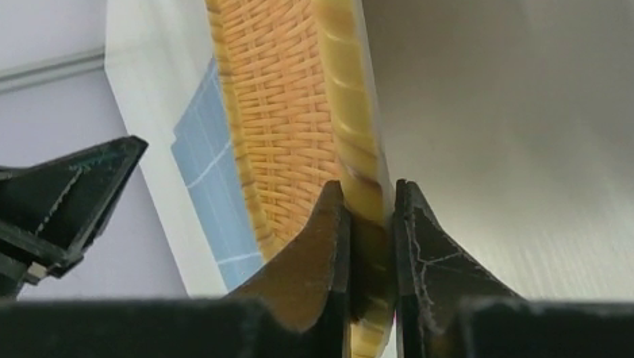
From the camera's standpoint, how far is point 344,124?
0.122 metres

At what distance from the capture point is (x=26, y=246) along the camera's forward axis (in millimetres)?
383

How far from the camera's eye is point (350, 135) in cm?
12.2

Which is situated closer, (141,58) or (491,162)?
(491,162)

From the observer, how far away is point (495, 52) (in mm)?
156

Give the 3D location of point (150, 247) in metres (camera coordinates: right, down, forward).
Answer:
(-0.269, 0.110, 1.008)

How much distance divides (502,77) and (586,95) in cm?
2.9

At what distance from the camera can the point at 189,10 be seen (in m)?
0.422

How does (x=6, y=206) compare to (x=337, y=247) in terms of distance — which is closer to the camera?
(x=337, y=247)

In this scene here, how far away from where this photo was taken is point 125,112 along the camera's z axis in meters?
0.948

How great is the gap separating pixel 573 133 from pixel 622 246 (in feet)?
0.100

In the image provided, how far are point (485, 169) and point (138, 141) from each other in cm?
28.3

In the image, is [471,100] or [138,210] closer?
[471,100]

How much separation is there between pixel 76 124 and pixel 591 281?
3.146ft

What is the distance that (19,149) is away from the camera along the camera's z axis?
957 millimetres

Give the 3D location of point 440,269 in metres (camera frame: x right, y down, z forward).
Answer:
(0.019, 0.014, 0.088)

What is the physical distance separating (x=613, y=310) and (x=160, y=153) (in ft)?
2.487

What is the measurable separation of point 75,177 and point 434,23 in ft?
0.959

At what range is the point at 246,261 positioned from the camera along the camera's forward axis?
51.2 cm

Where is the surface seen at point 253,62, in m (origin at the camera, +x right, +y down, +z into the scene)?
(-0.025, -0.047, 0.236)

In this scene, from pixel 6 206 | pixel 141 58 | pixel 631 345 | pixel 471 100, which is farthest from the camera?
pixel 141 58

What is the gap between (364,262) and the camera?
0.093m

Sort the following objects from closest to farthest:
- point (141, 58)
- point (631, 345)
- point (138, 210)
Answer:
point (631, 345), point (141, 58), point (138, 210)
